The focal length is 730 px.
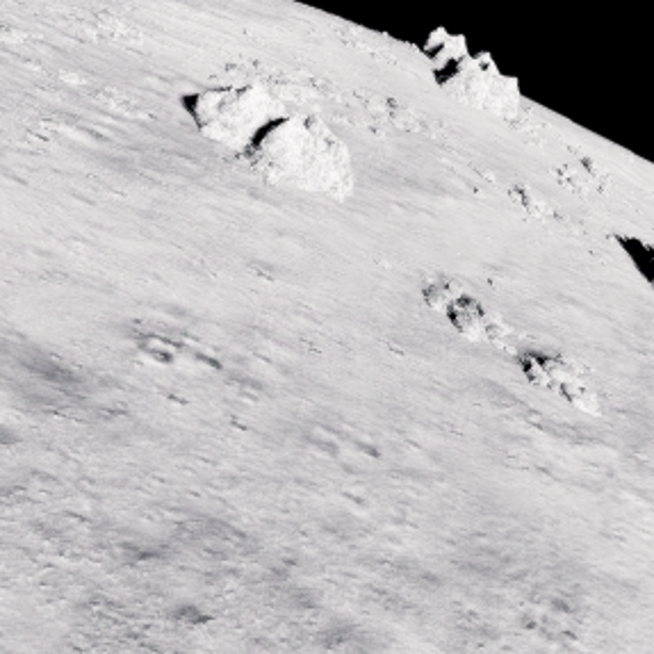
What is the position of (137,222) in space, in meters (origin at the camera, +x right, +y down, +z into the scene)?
(-5.38, -3.09, 20.60)

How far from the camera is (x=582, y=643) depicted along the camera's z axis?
15604 millimetres

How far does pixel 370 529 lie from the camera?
1519 cm

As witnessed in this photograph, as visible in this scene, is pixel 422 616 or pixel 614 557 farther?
pixel 614 557

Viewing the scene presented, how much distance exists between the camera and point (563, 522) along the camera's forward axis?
18847 millimetres

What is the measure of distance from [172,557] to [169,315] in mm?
6776

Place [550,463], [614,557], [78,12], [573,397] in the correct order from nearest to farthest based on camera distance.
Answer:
1. [614,557]
2. [550,463]
3. [573,397]
4. [78,12]

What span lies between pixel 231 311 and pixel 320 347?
8.40 feet

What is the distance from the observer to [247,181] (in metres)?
26.4

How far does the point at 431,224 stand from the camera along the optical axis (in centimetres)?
3163

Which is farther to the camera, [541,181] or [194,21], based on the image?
[541,181]

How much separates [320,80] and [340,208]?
1438cm

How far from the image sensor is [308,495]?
49.5 ft

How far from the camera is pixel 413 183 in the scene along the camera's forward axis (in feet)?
114

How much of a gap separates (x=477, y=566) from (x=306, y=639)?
4903mm

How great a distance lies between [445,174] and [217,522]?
92.3 feet

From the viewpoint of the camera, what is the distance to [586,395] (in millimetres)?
24902

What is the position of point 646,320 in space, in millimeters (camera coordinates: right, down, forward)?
(15093, -570, 34961)

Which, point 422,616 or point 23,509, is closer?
point 23,509

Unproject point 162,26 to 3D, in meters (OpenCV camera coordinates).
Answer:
(-8.90, -16.32, 37.16)

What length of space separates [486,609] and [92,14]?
31906 millimetres

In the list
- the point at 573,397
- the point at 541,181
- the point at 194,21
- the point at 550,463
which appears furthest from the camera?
the point at 541,181

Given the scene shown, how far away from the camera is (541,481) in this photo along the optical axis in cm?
1983
